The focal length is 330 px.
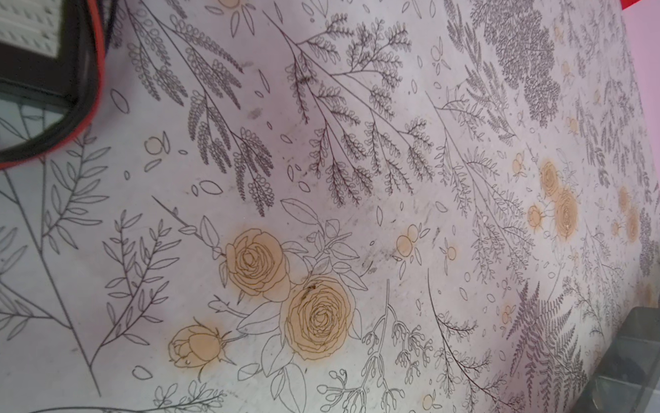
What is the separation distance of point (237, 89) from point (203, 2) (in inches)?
1.26

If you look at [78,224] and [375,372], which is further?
[375,372]

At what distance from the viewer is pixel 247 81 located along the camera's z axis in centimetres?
15.6

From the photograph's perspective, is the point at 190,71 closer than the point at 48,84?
No

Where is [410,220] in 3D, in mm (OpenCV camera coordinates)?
(48, 9, 198)

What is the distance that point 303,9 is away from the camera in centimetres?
17.4

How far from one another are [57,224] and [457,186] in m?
0.205

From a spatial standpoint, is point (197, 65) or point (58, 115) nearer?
point (58, 115)

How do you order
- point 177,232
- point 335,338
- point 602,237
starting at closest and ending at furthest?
point 177,232
point 335,338
point 602,237

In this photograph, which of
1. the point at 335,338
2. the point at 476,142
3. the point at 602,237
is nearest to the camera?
the point at 335,338

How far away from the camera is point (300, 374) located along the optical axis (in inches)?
6.06

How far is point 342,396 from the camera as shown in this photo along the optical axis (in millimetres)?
164

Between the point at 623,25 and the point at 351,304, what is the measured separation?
0.449 meters

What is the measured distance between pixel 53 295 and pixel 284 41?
13.2 centimetres

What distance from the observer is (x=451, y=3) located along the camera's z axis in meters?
0.231

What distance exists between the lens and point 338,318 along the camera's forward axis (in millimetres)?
167

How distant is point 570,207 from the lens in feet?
0.998

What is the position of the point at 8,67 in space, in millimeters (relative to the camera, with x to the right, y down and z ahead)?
(-88, -35, 105)

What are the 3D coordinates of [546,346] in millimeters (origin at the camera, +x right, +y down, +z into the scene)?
(191, 115, 270)

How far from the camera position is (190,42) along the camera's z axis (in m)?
0.146

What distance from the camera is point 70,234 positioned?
119 millimetres

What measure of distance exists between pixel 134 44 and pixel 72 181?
2.02 inches

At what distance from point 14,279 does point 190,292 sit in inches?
2.02
